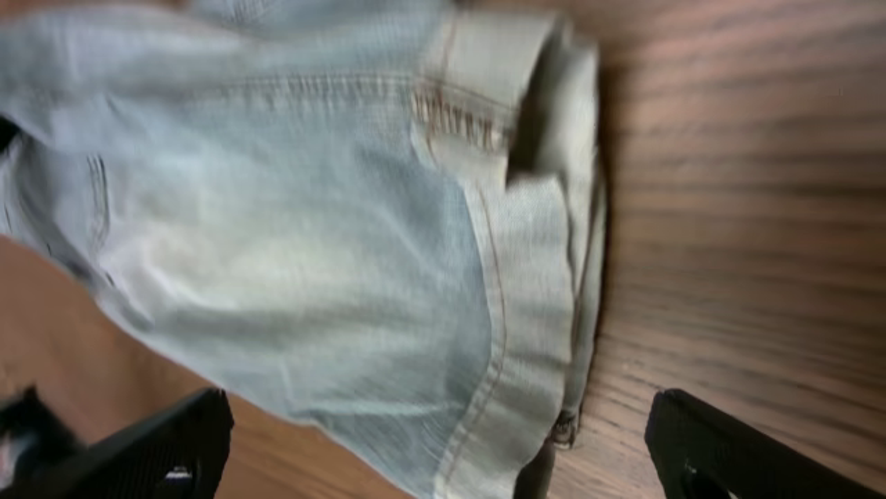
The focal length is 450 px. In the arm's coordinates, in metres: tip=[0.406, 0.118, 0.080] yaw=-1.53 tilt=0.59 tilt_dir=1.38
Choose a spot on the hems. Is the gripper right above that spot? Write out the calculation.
Hems: at (532, 319)
Where the gripper would land: (564, 288)
Gap right in the image ≈ -0.012 m
Gap up in the image ≈ -0.016 m
Image right, in the arm's axes = (cos(yaw), sin(yaw)) = (cos(-1.53), sin(-1.53)) = (0.041, -0.999)
Image up, in the arm's axes = (-sin(yaw), cos(yaw)) = (0.999, 0.041)
Move = gap right × image right + gap up × image up = -0.012 × (0.041, -0.999) + (-0.016) × (0.999, 0.041) = (-0.016, 0.011) m
Target = tip + move = (0.406, 0.118) + (-0.016, 0.011) = (0.390, 0.129) m
Length of the move = √((-0.016)² + 0.011²) = 0.019 m
Lined up (within 0.02 m)? 0.019 < 0.02, so yes
